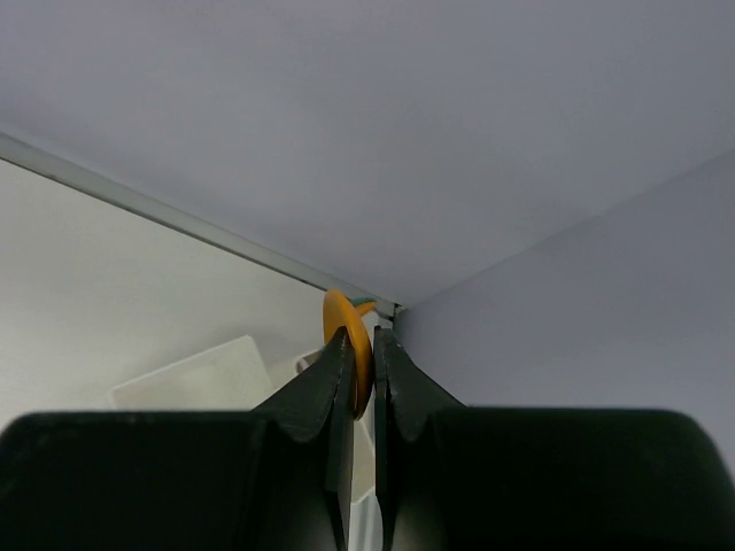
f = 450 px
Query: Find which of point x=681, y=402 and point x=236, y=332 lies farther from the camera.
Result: point x=236, y=332
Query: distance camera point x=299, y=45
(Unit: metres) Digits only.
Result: 0.337
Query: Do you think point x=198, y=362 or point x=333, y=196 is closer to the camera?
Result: point x=198, y=362
